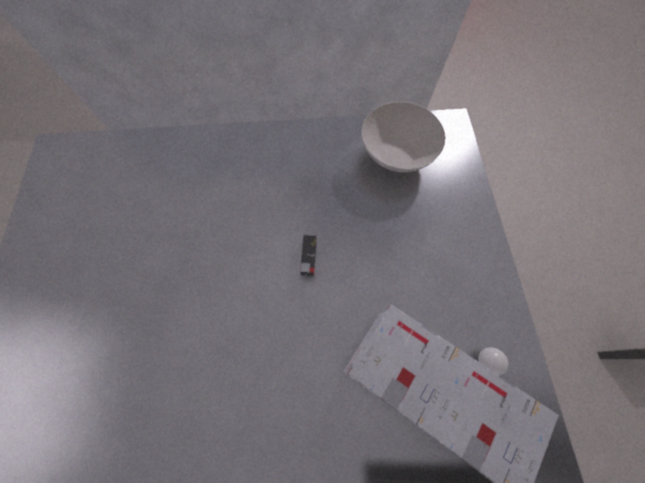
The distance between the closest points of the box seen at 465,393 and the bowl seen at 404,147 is 25.1 cm.
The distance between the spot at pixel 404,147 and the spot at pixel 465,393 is 45.7 cm.
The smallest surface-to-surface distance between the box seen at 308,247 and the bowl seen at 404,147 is 17.7 cm.
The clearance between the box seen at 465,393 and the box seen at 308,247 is 12.7 cm.
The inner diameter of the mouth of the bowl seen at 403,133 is 15.5 cm.
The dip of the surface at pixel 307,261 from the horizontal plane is 0°.
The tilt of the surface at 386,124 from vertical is 42°.
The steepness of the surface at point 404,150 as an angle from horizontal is 0°.
